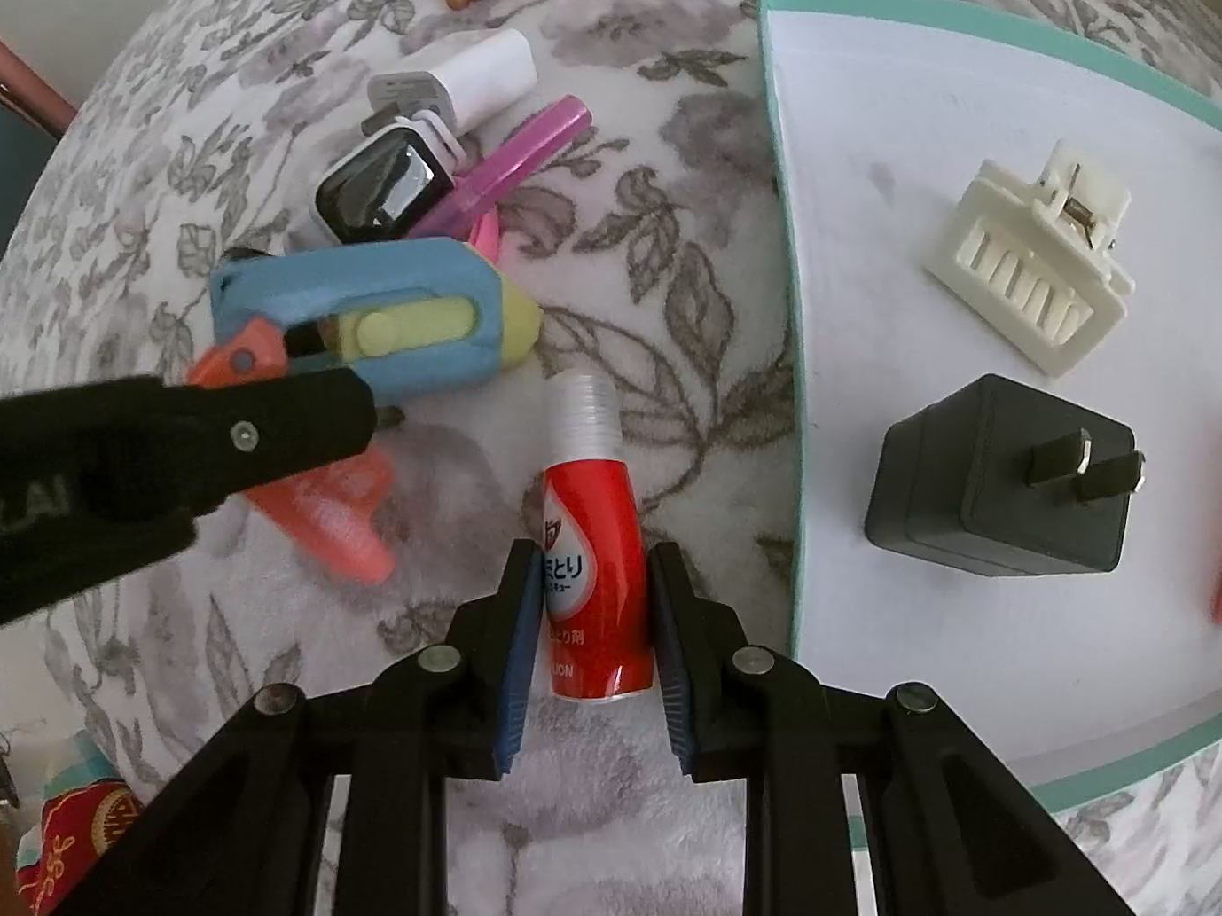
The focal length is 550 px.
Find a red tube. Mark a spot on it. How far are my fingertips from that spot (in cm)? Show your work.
Where the fingertips would meet: pixel (592, 563), depth: about 12.9 cm
Red tube: pixel (591, 524), depth: about 11.1 cm
Forward = object depth - fingertip depth = 11.1 - 12.9 = -1.8 cm
Right of the fingertips: about -0.1 cm
Down from the fingertips: about -1.4 cm
Straight-line distance = sqrt(forward^2 + right^2 + down^2) = sqrt((-1.8)^2 + (-0.1)^2 + (-1.4)^2) = 2.3 cm
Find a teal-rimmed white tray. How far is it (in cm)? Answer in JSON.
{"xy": [845, 235], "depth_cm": 13.2}
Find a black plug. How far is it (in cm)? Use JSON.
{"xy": [997, 488], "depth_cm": 6.7}
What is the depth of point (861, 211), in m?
0.132
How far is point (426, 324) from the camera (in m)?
0.122
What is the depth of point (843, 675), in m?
0.108
